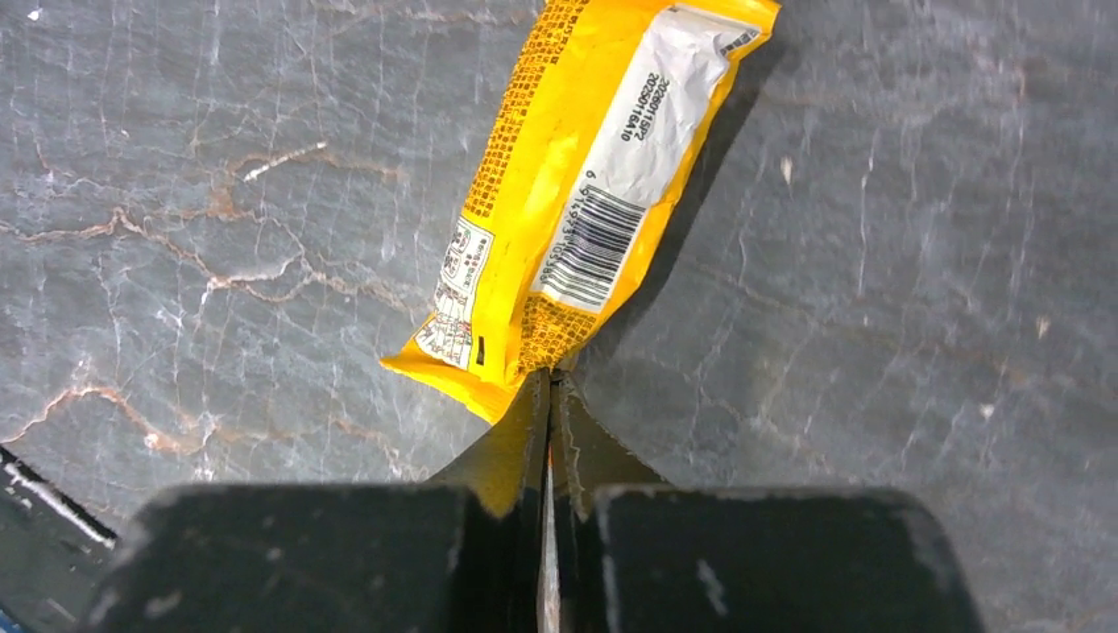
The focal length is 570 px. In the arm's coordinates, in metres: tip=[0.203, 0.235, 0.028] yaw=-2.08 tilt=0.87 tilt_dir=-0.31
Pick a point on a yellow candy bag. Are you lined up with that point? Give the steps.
Yellow candy bag: at (626, 66)
Where the gripper would land, going straight down: (566, 372)
Offset right in the image: about 0.021 m
Offset up in the image: about 0.075 m
Image right, in the arm's axes = (cos(yaw), sin(yaw)) = (cos(-2.08), sin(-2.08)) = (-0.487, -0.873)
Image up, in the arm's axes = (-sin(yaw), cos(yaw)) = (0.873, -0.487)
Move = offset right * image right + offset up * image up = 0.021 * (-0.487, -0.873) + 0.075 * (0.873, -0.487) = (0.055, -0.055) m
Goal = tip + move = (0.203, 0.235) + (0.055, -0.055) = (0.258, 0.180) m
Distance to move = sqrt(0.055^2 + (-0.055)^2) = 0.078 m
Lined up (within 0.02 m)? 0.078 >= 0.02, so no
